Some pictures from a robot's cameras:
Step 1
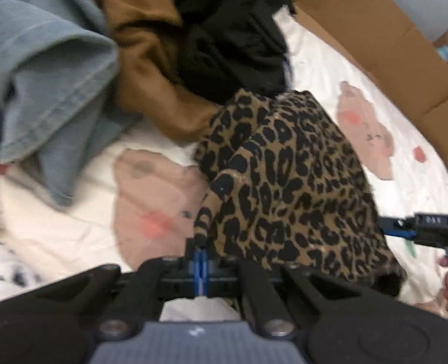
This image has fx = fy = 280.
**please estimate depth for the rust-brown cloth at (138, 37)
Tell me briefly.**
Estimated at 23.6 cm.

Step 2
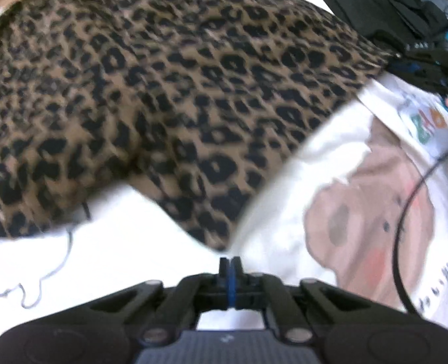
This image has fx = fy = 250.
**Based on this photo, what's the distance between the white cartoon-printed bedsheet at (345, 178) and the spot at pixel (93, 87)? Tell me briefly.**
It comes to 22.8 cm.

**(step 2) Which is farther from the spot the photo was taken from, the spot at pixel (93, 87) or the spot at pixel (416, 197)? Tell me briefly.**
That's the spot at pixel (416, 197).

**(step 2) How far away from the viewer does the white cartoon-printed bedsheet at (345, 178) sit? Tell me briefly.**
19.3 cm.

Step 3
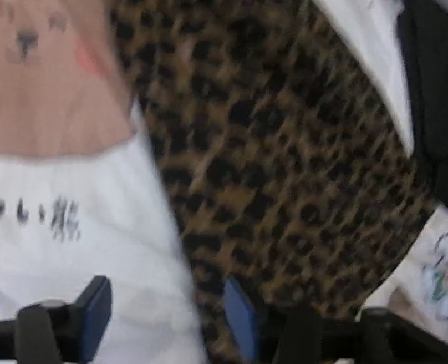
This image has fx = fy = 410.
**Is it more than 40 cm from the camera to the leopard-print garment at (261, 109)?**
No

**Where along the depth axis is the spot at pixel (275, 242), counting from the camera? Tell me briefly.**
Around 30.0 cm.

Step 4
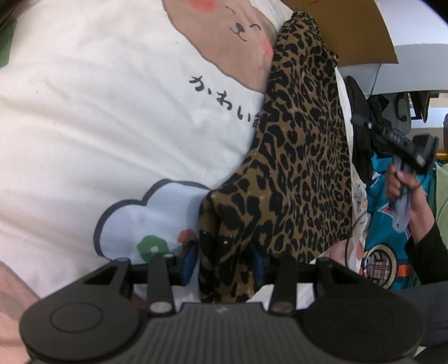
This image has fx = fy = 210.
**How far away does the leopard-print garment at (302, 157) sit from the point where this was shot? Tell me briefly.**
About 22.8 cm from the camera.

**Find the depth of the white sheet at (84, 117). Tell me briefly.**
Approximately 9.3 cm.

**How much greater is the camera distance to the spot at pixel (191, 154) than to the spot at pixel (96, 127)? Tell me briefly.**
4.7 cm behind.

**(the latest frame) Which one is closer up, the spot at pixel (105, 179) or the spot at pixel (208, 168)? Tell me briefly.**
Closer: the spot at pixel (105, 179)

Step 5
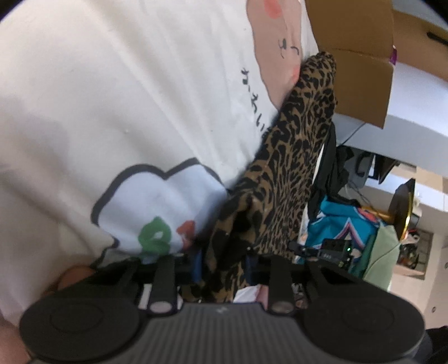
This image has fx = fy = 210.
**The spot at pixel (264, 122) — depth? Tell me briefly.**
Roughly 19.0 cm.

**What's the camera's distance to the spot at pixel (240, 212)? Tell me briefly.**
Its depth is about 13.1 cm.

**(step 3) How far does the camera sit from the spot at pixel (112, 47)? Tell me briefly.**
That's 26.1 cm.

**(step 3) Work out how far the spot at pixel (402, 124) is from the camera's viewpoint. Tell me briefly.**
42.6 cm, roughly.

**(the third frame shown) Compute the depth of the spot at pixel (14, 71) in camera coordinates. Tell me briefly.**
22.5 cm.

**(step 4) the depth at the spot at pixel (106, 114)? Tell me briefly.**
Roughly 10.2 cm from the viewpoint.

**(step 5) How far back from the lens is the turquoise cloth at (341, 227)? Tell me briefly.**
Its depth is about 64.1 cm.

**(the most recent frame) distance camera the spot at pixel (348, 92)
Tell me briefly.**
Approximately 44.5 cm.

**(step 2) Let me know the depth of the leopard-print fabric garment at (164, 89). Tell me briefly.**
The leopard-print fabric garment at (164, 89) sits about 18.2 cm away.

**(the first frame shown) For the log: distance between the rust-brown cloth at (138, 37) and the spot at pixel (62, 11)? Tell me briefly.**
About 8.2 cm apart.

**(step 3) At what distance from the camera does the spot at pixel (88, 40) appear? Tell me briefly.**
I'd say 25.4 cm.

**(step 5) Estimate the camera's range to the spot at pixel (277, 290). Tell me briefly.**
The spot at pixel (277, 290) sits about 6.6 cm away.

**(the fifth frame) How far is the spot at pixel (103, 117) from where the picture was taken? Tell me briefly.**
It's roughly 6.3 cm from the lens.

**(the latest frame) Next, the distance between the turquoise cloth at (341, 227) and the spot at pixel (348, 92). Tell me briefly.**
Just about 45.0 cm.

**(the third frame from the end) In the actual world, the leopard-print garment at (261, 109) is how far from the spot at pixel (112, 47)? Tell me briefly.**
Approximately 11.6 cm.

